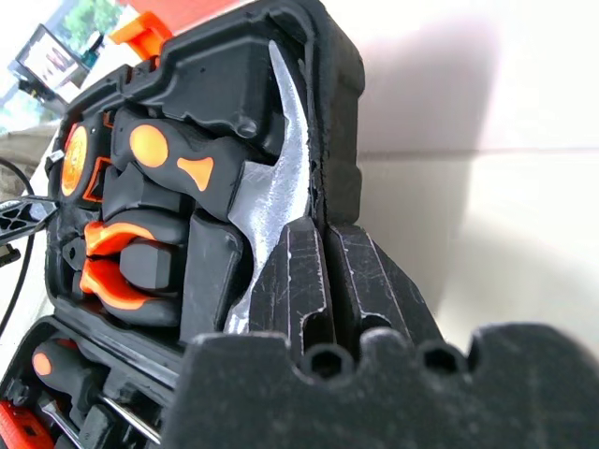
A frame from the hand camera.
- Which of the spot at pixel (354, 254) and the spot at pixel (510, 101) is at the greater distance from the camera?
= spot at pixel (510, 101)
- Which of the spot at pixel (196, 302) and the spot at pixel (331, 139) is at the greater distance from the camera?
= spot at pixel (196, 302)
- Which of the spot at pixel (260, 249) and the spot at pixel (451, 124) is at the greater distance from the camera?
= spot at pixel (451, 124)
- How far back from the lens is the spot at pixel (372, 308)? Use mm. Number only.
= 63
